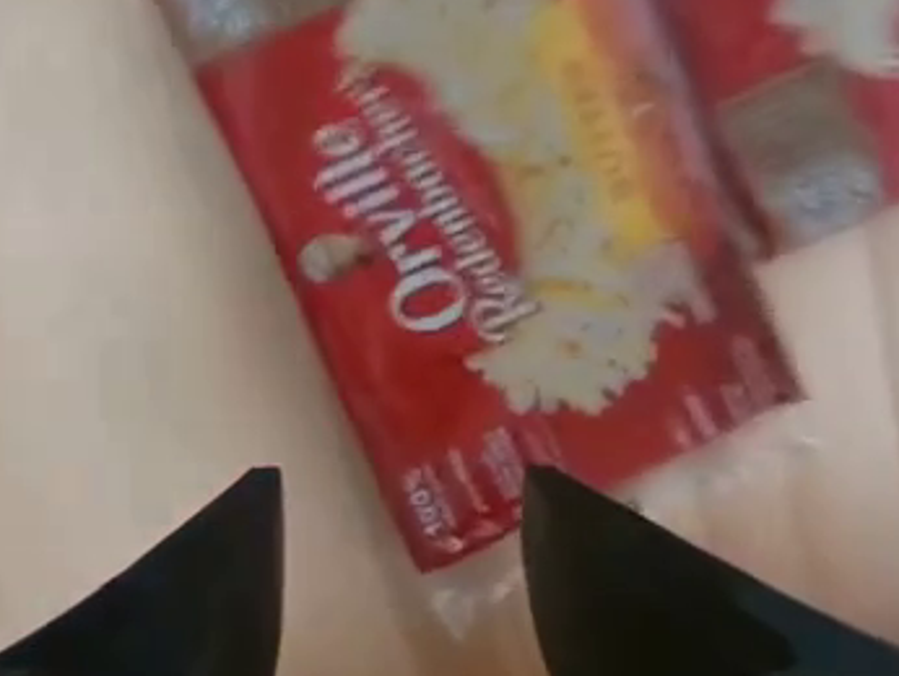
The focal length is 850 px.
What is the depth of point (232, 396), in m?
0.215
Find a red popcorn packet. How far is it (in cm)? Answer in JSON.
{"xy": [409, 19], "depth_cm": 20.0}
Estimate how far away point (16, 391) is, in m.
0.211
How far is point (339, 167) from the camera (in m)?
0.200
